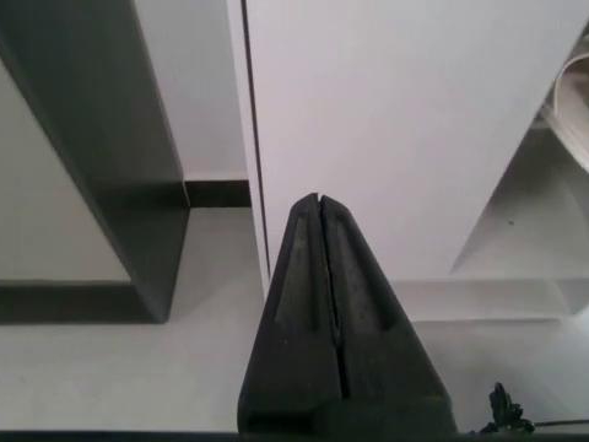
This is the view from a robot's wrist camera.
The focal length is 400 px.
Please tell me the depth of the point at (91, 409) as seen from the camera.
approximately 46.5 centimeters
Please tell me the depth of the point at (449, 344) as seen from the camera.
approximately 52.0 centimeters
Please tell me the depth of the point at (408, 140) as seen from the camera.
approximately 30.6 centimeters
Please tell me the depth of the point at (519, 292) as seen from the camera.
approximately 53.1 centimeters
